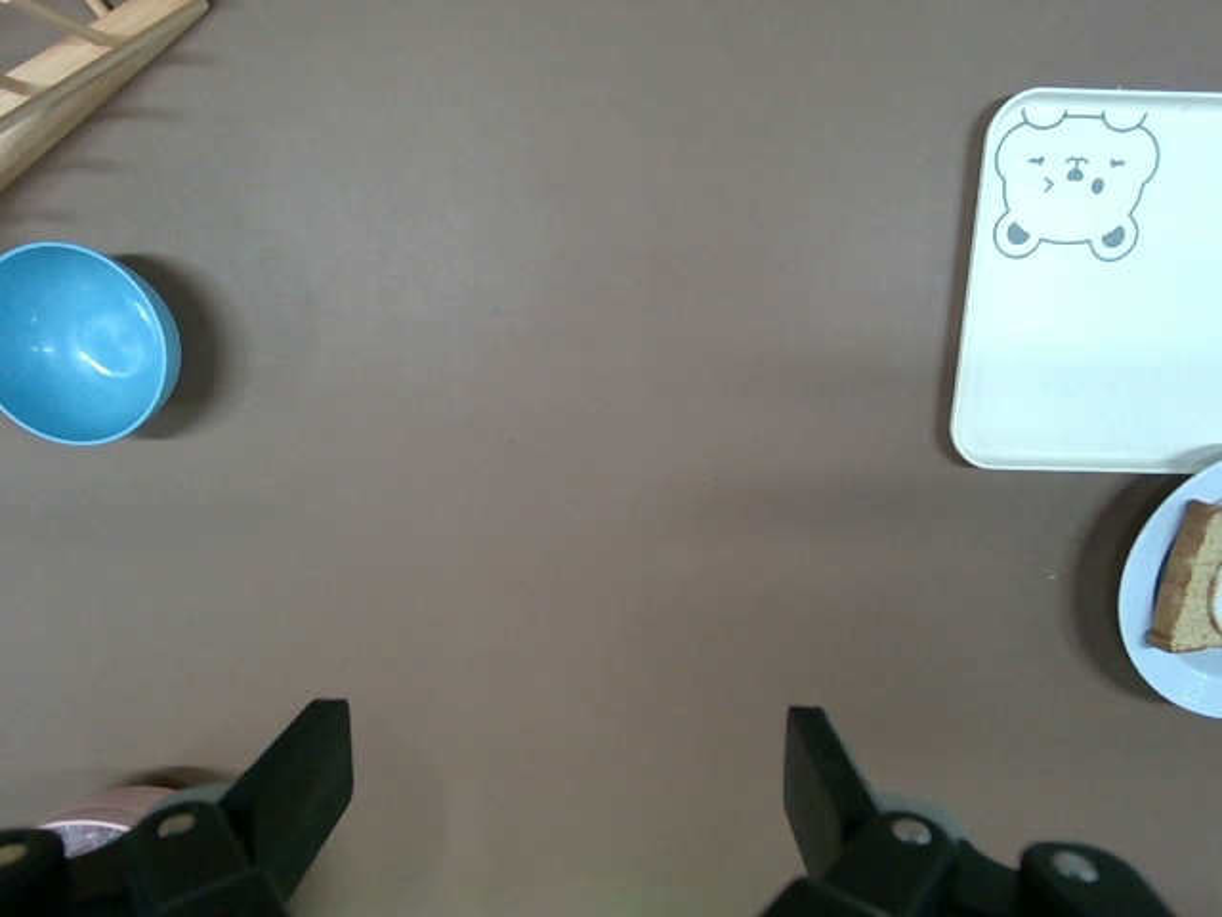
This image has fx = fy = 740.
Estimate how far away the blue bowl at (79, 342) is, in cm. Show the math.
True size: about 13.2 cm
Edge pixels: (90, 249), (90, 444)
Size in the image = 444 - 249 = 195 px
Distance from the camera = focal length * true size / size in the image = 740 * 13.2 / 195 = 50.1 cm
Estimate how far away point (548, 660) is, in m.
0.59
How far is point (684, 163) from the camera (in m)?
0.51
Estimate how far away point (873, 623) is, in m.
0.58
